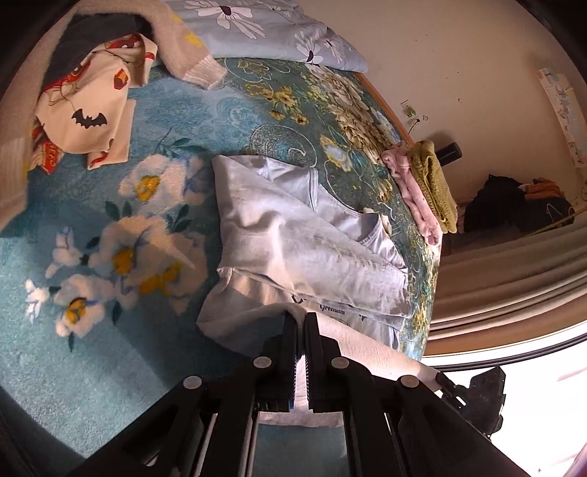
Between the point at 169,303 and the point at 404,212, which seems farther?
the point at 404,212

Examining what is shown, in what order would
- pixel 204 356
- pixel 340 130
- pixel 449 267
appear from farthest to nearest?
pixel 449 267 → pixel 340 130 → pixel 204 356

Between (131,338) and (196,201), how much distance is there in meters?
0.145

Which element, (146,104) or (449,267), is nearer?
(146,104)

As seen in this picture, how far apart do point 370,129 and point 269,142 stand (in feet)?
1.507

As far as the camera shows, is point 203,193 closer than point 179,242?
No

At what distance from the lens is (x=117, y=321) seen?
0.138 m

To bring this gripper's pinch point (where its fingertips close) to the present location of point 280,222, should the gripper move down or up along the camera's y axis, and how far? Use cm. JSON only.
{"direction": "up", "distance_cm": 7.3}

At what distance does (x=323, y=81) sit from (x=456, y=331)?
140.7 cm

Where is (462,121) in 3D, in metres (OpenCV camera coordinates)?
(1.436, -1.189, 1.283)

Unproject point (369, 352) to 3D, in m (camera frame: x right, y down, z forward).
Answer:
(0.061, 0.079, 0.172)

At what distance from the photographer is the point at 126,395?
0.398ft

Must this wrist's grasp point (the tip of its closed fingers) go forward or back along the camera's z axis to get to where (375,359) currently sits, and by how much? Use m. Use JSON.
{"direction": "forward", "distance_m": 0.045}

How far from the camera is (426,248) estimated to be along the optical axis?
589 millimetres

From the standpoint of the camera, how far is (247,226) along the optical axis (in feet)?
0.673

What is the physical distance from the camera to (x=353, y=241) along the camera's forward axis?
32.3 cm

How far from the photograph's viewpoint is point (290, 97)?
0.362 meters

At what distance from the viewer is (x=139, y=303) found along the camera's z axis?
15.5 cm

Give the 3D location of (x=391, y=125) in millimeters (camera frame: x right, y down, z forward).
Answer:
(396, -558, 765)

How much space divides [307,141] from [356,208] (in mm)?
146

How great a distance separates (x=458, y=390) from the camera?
244mm

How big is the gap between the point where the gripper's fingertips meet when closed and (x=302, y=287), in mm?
119

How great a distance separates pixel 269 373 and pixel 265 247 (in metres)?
0.151

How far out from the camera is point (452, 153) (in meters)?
1.366

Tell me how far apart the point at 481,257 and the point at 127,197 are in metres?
1.681

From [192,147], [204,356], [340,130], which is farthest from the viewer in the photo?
[340,130]

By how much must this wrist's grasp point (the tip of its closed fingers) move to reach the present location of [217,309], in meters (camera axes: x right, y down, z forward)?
(-0.068, 0.009, 0.052)
